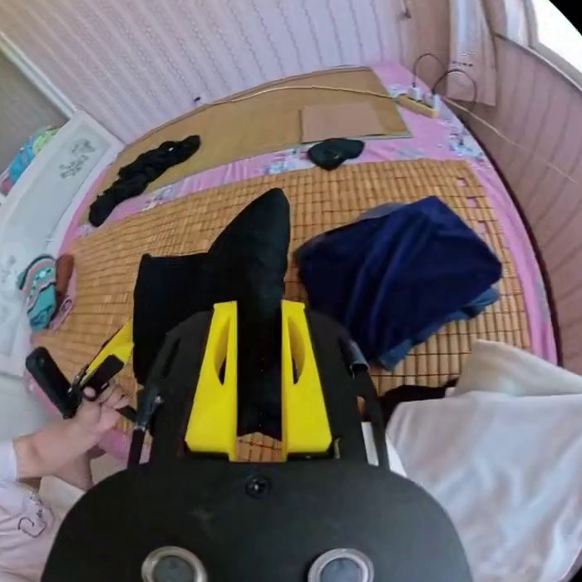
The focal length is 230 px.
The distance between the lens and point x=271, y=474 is 44 mm.
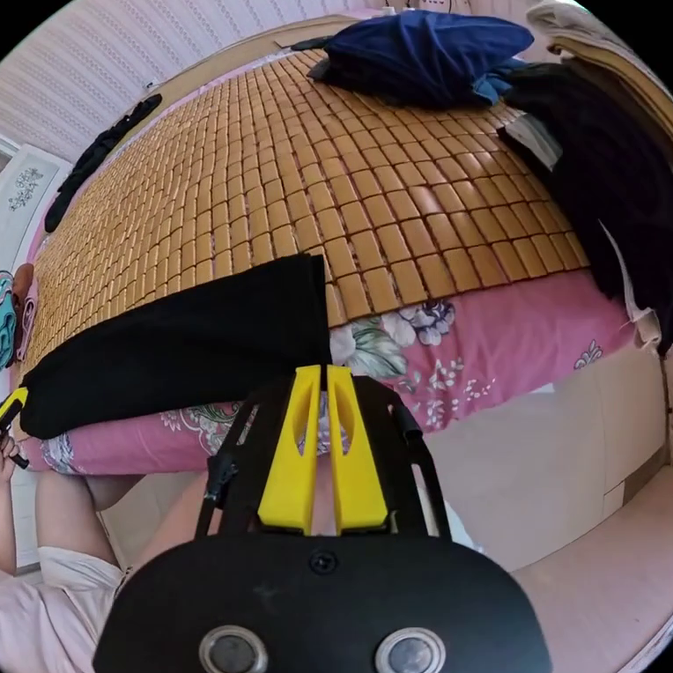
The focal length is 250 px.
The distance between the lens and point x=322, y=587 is 33 mm.
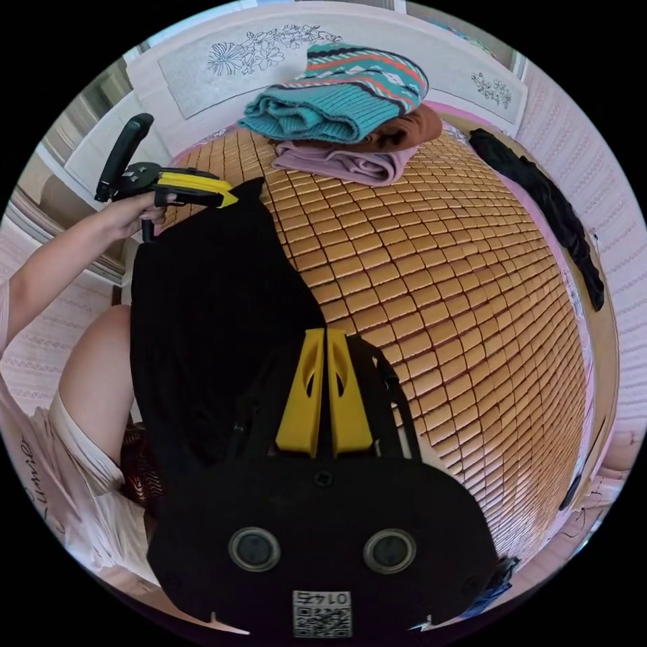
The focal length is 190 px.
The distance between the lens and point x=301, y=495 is 39 mm.
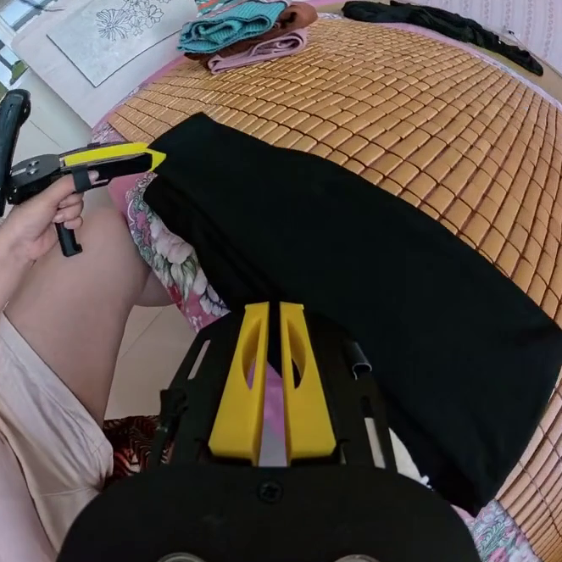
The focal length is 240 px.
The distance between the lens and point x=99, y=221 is 323 mm.
